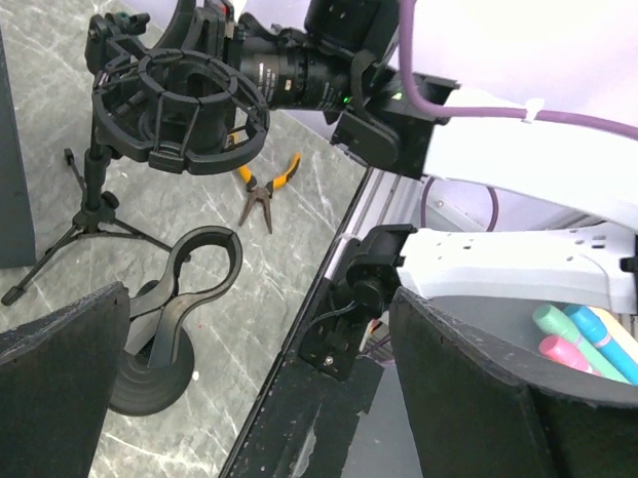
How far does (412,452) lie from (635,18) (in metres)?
0.556

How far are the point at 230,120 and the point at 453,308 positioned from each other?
21.32 inches

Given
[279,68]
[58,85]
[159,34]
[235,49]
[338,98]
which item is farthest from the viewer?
[159,34]

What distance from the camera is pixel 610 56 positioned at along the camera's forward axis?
55.5 cm

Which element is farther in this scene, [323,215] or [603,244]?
[323,215]

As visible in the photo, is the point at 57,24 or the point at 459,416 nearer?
the point at 459,416

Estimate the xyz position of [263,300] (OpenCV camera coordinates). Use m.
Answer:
(-0.071, 0.076, 0.552)

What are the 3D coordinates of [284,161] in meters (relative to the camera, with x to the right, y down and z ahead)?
(-0.054, -0.117, 0.668)

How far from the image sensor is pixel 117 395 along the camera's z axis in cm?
41.5

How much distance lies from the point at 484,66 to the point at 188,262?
18.13 inches

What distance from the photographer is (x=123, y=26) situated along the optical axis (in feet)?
0.852

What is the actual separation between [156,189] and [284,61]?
29.0 centimetres

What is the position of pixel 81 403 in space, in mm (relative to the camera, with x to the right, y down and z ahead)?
(-60, 42, 107)

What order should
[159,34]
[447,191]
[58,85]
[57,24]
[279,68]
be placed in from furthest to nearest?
[447,191], [159,34], [57,24], [58,85], [279,68]

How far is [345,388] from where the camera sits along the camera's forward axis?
544 millimetres

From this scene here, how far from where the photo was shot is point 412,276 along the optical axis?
455 mm

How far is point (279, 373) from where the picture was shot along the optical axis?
0.517m

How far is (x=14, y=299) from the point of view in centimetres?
41.9

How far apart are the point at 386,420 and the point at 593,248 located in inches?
12.24

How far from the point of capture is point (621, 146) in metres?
0.313

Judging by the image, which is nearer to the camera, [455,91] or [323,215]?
[455,91]

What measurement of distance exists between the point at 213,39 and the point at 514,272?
12.25 inches

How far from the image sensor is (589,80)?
0.581 meters
